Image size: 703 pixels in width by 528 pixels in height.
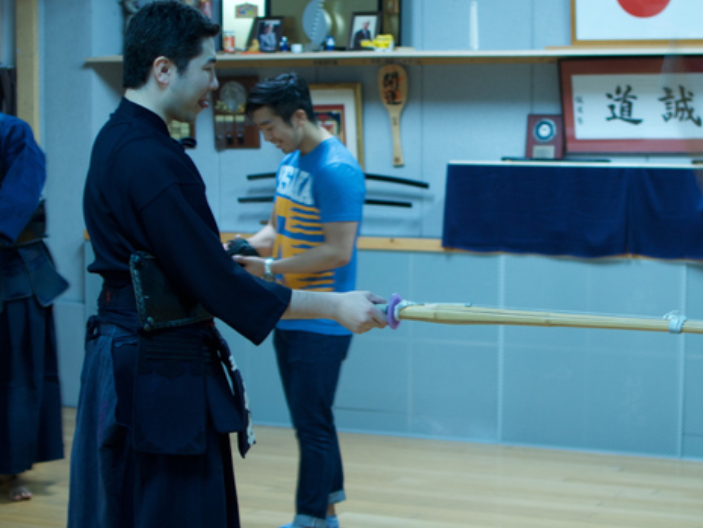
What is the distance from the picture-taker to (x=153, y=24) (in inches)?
87.8

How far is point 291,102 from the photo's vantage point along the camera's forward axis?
11.6 feet

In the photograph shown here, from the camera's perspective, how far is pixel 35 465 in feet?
16.6

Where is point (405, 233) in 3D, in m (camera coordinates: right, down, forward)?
(0.28, -0.16, 5.90)

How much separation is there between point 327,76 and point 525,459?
90.9 inches

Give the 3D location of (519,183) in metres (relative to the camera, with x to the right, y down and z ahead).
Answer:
(0.79, -0.38, 5.32)

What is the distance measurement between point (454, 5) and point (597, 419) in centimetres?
221

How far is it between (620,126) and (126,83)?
143 inches

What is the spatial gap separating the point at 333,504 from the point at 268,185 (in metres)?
2.64

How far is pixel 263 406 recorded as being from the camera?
235 inches

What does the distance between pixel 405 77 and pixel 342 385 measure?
1611 millimetres

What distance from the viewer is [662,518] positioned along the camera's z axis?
416 cm

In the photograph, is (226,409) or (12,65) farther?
(12,65)

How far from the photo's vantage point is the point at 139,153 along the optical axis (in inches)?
85.2

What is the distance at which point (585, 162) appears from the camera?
5196 mm

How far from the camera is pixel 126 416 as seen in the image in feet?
7.25

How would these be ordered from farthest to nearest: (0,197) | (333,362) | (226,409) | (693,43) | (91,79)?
1. (91,79)
2. (693,43)
3. (0,197)
4. (333,362)
5. (226,409)

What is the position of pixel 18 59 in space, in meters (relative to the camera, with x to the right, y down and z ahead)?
(-1.83, -1.13, 6.43)

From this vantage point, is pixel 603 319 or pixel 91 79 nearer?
pixel 603 319

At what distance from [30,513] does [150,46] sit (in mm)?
2582

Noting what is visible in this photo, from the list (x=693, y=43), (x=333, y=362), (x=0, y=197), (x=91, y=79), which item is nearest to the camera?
(x=333, y=362)

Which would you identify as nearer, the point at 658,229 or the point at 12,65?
the point at 658,229

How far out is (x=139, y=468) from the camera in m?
2.22
